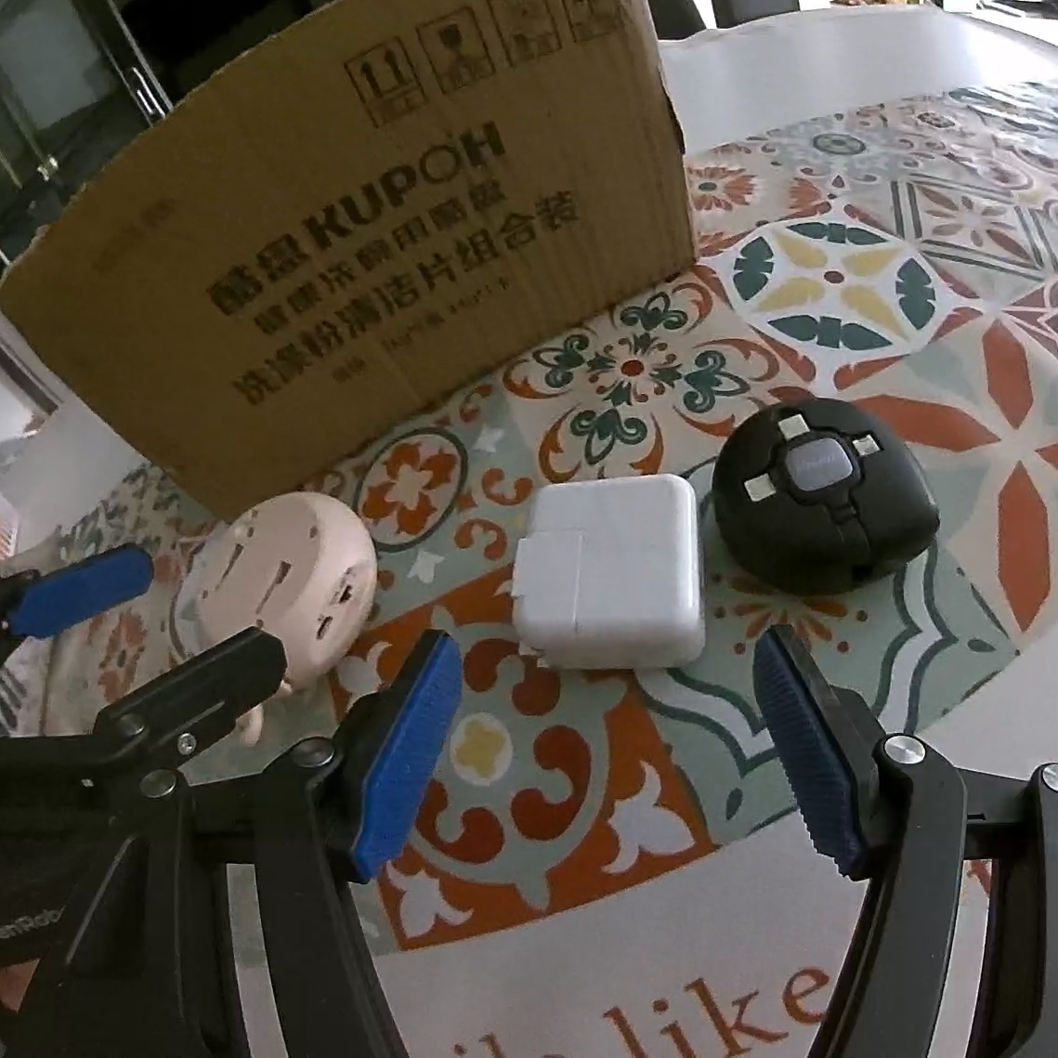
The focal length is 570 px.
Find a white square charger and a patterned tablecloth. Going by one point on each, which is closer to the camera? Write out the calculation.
White square charger: at (611, 571), depth ≈ 12.9 cm
Patterned tablecloth: at (1015, 372), depth ≈ 15.9 cm
Comparison: 12.9 < 15.9
Closer: white square charger
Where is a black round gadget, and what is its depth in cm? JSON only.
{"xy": [825, 492], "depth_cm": 12.8}
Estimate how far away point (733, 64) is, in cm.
37.6
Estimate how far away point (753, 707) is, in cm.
13.0
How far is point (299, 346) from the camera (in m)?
0.170
